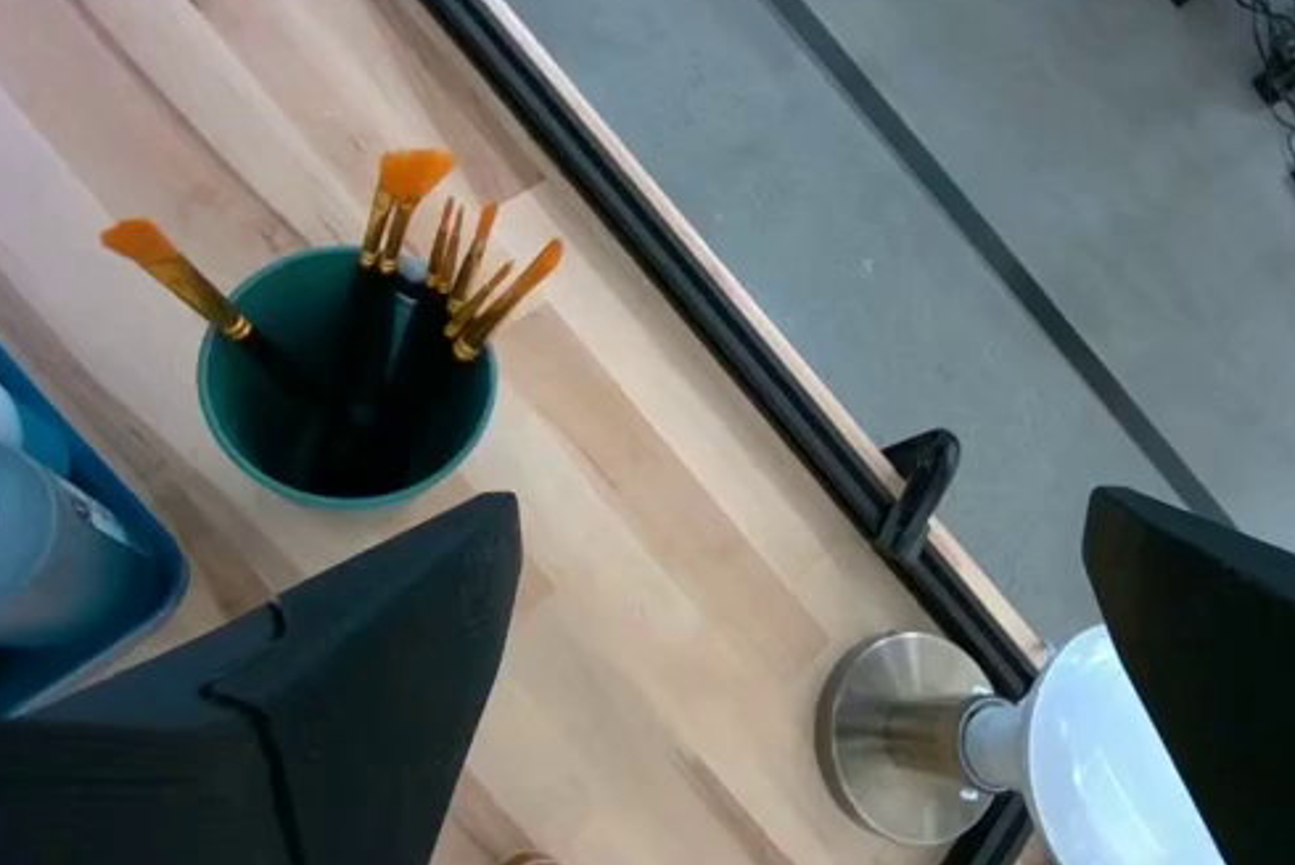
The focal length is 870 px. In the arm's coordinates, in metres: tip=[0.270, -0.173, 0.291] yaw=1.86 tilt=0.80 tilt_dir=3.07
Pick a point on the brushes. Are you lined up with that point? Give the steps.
Brushes: pixel (445, 257)
Where the gripper would land if lowered straight down: (526, 671)
Gap right in the image ≈ -0.055 m
Gap up in the image ≈ 0.120 m
Image right, in the arm's axes = (cos(yaw), sin(yaw)) = (cos(1.86), sin(1.86)) = (-0.285, 0.958)
Image up, in the arm's axes = (-sin(yaw), cos(yaw)) = (-0.958, -0.285)
Move = gap right × image right + gap up × image up = -0.055 × (-0.285, 0.958) + 0.120 × (-0.958, -0.285) = (-0.099, -0.087) m
Target = tip + move = (0.270, -0.173) + (-0.099, -0.087) = (0.171, -0.260) m
Distance to move = √((-0.099)² + (-0.087)²) = 0.132 m
Lined up (within 0.02 m)? 0.132 ≥ 0.02, so no
